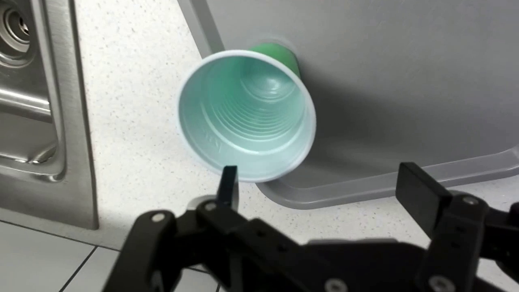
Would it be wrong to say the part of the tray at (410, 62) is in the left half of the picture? Yes.
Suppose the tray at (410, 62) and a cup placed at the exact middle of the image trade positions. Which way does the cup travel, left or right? Right.
